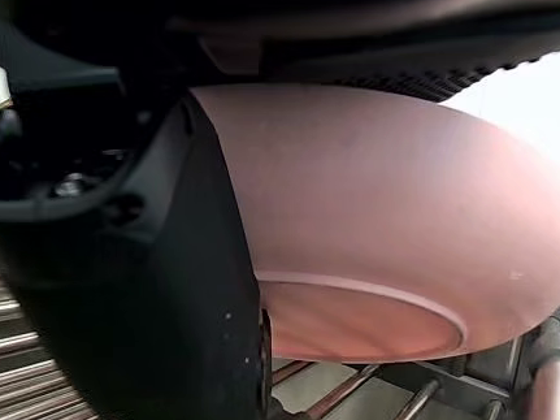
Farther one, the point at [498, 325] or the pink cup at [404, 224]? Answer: The point at [498, 325].
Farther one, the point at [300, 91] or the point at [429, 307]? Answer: The point at [429, 307].
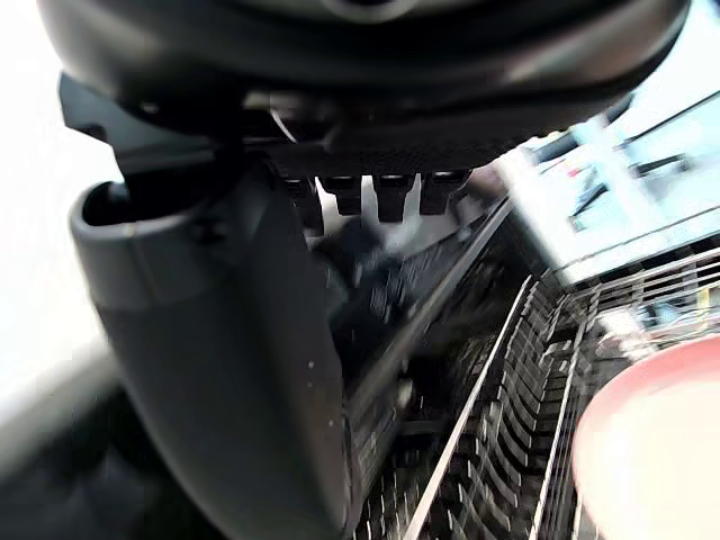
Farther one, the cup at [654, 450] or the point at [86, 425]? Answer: The cup at [654, 450].
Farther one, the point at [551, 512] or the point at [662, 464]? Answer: The point at [551, 512].
